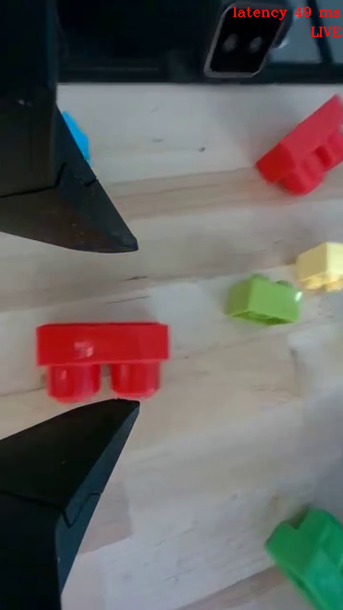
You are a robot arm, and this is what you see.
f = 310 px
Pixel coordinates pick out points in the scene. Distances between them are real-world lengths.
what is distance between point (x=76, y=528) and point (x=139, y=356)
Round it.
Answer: 9 cm
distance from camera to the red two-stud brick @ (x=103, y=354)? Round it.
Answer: 15 cm
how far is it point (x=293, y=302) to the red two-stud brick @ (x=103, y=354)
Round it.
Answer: 11 cm
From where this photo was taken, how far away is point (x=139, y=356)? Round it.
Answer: 15 cm
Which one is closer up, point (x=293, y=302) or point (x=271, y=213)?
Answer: point (x=293, y=302)
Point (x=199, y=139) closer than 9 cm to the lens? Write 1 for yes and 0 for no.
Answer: 0
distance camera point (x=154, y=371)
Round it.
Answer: 16 cm
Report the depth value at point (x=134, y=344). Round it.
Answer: 15 cm
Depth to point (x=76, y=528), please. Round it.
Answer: 6 cm
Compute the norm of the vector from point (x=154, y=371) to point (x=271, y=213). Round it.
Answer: 14 cm
